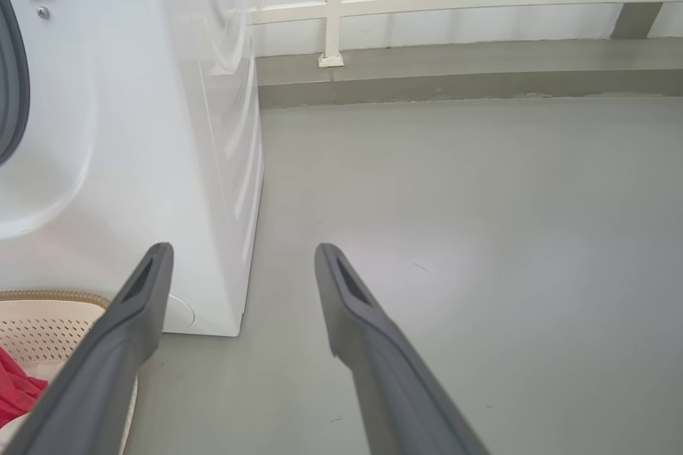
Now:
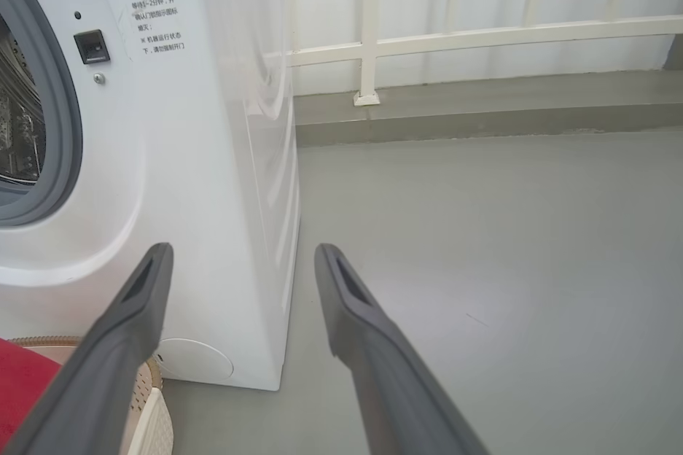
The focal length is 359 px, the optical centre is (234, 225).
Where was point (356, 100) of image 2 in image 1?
[321, 61]
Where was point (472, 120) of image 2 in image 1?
[431, 84]
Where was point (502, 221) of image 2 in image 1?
[452, 179]
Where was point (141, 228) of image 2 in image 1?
[93, 179]
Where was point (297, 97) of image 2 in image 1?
[260, 57]
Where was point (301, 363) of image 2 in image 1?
[260, 313]
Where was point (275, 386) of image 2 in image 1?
[234, 332]
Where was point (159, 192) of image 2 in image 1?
[111, 136]
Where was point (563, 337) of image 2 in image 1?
[499, 283]
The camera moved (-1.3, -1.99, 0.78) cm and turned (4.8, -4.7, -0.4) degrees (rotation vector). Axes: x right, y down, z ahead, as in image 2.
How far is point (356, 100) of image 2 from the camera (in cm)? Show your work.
Same point in image 1: (321, 61)
Lens distortion: small
With the camera's turn undone = (321, 61) rotated by (-4.8, 4.7, 0.4) degrees = (350, 93)
Shift in y = 93 - 100 = -7 px, too small to triangulate
Depth ≈ 98.8 cm
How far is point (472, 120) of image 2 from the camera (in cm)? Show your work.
Same point in image 1: (431, 84)
Lens distortion: small
With the camera's turn undone = (431, 84) rotated by (-4.8, 4.7, 0.4) degrees = (466, 113)
Shift in y = 113 - 120 = -7 px, too small to triangulate
Depth ≈ 85.8 cm
